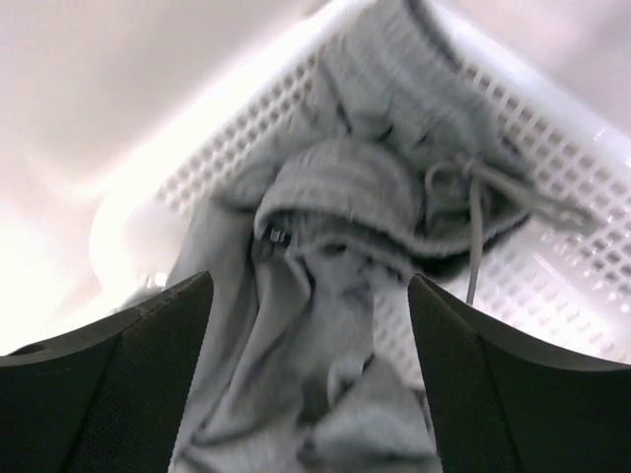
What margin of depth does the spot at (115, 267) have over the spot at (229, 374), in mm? About 42 mm
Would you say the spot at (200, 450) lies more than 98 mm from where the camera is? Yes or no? Yes
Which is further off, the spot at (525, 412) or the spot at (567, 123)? The spot at (567, 123)
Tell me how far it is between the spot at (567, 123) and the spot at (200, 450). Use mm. About 257 mm
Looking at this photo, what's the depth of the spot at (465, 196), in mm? About 242 mm
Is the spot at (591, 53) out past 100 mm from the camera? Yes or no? Yes
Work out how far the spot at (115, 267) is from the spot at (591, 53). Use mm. About 308 mm
